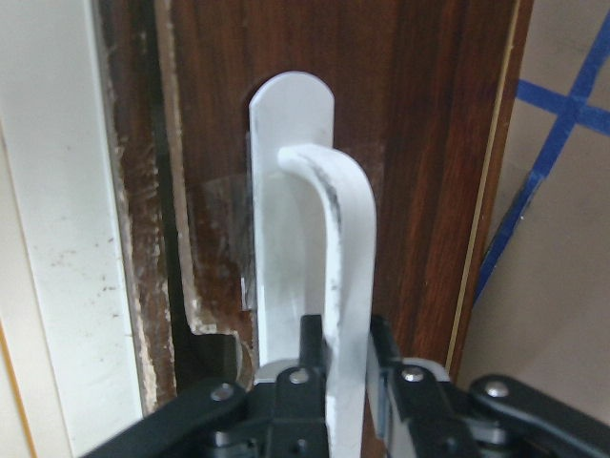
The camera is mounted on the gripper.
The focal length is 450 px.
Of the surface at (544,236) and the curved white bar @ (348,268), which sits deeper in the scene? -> The surface at (544,236)
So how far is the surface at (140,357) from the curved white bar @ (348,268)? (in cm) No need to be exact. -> Around 10 centimeters
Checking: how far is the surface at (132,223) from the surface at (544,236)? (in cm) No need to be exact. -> Around 20 centimeters
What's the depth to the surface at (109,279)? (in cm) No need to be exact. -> Around 15 centimeters
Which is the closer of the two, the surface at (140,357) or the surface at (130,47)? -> The surface at (130,47)
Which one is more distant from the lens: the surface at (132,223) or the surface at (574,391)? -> The surface at (574,391)
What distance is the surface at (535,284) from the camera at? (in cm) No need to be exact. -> Around 25 centimeters
